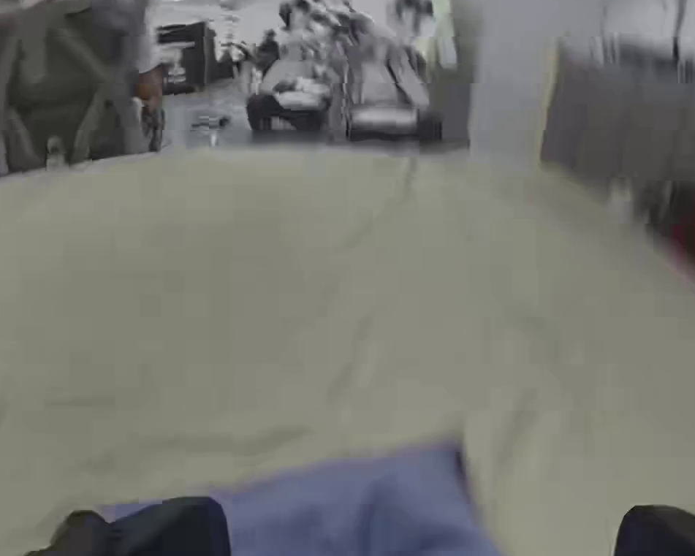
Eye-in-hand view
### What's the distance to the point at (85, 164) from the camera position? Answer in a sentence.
In this image, the depth of the point at (85, 164) is roughly 79.6 cm.

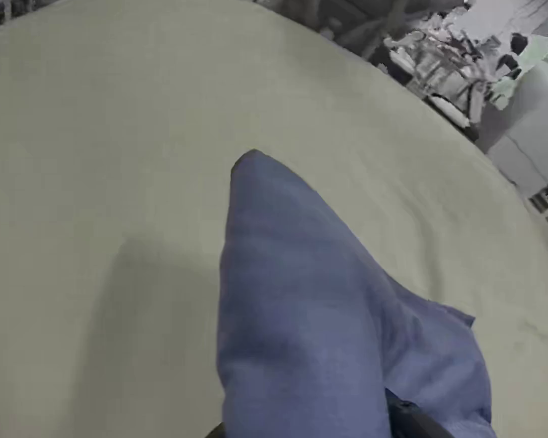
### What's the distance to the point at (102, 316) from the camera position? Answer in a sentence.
In this image, the depth of the point at (102, 316) is roughly 12.6 cm.

